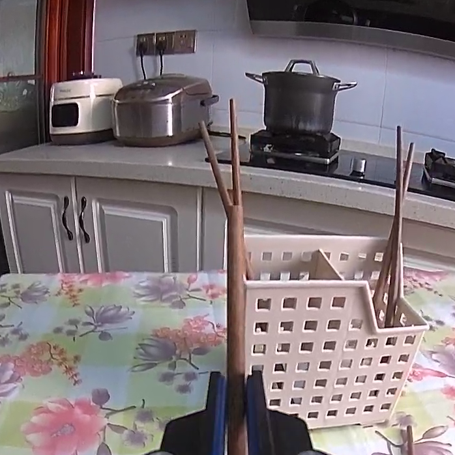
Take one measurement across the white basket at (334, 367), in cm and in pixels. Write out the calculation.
True size ~ 16.0 cm
Edges: (337, 236), (337, 425)
Size in pixels = 425 - 236 = 189 px
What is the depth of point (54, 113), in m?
1.158
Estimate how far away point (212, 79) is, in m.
1.321
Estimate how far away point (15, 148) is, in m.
1.380
